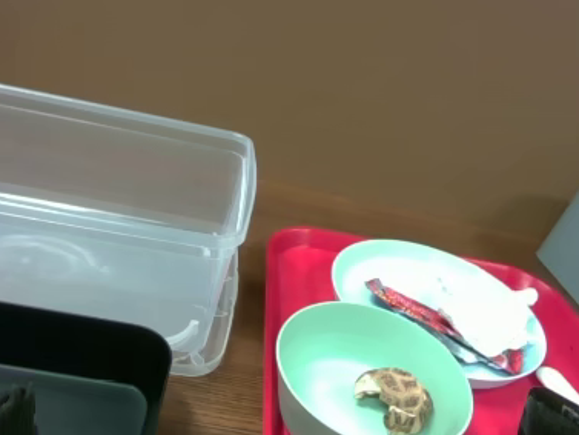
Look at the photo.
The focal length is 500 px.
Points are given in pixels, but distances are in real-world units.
**Question:** How far do you reckon the spot at pixel (16, 191) is from the spot at pixel (412, 432)?
**Answer:** roughly 384mm

**Question:** Camera distance of the spot at pixel (326, 371)?
**Answer:** roughly 334mm

**Question:** Please compute the straight-line distance between the spot at pixel (28, 139) and the spot at pixel (52, 223).
**Answer:** roughly 205mm

**Question:** Which sits closer to the camera, the spot at pixel (209, 28) or the spot at pixel (16, 191), in this frame?
**Answer:** the spot at pixel (16, 191)

**Question:** Guess how far the spot at pixel (412, 432) is from the lens.
**Answer:** roughly 299mm

**Question:** From the spot at pixel (326, 371), how far is the spot at pixel (479, 277)?
**Answer:** roughly 224mm

**Question:** Which is at less depth: the spot at pixel (52, 223) or the spot at pixel (479, 277)?
**Answer:** the spot at pixel (52, 223)

**Question:** What's the depth to the spot at pixel (28, 139)?
**Answer:** roughly 423mm

